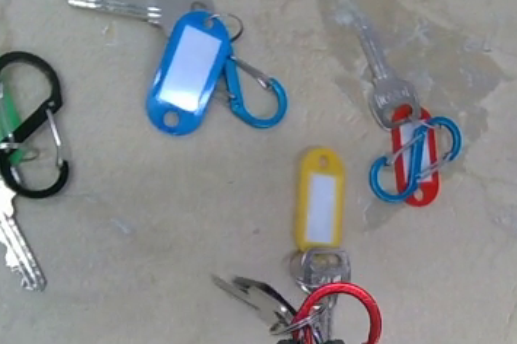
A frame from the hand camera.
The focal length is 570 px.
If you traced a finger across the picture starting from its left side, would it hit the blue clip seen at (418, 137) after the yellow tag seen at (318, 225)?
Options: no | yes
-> yes
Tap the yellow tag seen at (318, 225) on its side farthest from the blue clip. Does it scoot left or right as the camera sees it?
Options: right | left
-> right
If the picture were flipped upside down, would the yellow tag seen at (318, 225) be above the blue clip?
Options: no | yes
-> yes
